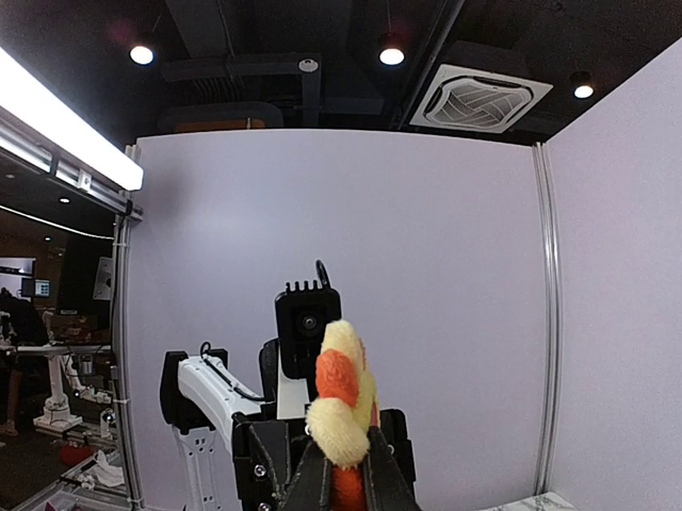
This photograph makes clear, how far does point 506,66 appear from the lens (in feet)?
7.587

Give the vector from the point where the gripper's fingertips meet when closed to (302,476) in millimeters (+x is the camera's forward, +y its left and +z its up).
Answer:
(-26, 10, 6)

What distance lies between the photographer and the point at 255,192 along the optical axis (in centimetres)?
78.9

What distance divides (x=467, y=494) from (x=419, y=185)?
30.16 inches

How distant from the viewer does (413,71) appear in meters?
2.616

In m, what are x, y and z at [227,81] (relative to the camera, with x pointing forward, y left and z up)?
(2.696, 0.951, 1.440)

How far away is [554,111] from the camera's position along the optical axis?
2.907 meters

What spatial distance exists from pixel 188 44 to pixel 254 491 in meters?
2.966

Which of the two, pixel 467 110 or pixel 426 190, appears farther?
pixel 467 110

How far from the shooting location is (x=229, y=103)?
8.729 feet

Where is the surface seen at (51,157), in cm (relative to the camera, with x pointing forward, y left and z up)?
(41.8, 44.2, 14.8)

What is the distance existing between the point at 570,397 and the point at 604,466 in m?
0.198

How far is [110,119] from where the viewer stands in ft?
9.478

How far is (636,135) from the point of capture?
52.1 cm

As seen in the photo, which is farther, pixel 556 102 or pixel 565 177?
pixel 556 102

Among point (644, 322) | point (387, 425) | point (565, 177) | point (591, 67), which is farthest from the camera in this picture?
point (591, 67)

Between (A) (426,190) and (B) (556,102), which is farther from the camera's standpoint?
(B) (556,102)

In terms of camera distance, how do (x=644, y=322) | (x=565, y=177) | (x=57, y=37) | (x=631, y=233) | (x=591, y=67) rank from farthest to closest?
(x=591, y=67), (x=57, y=37), (x=565, y=177), (x=631, y=233), (x=644, y=322)

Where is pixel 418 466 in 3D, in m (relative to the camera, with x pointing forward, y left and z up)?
(0.726, -0.176, -0.488)

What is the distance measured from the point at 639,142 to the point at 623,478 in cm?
66.8

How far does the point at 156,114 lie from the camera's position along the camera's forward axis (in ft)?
9.641

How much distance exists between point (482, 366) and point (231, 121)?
2.562 m

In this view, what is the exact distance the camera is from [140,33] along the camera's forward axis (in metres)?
2.000

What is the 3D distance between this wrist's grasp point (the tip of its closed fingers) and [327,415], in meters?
0.026

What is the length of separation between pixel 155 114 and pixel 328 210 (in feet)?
9.862

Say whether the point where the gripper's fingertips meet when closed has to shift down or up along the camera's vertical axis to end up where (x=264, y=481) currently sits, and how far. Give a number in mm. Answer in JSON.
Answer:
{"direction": "down", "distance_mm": 70}

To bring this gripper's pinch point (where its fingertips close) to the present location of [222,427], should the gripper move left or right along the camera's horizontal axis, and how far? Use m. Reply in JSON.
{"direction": "left", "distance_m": 0.133}
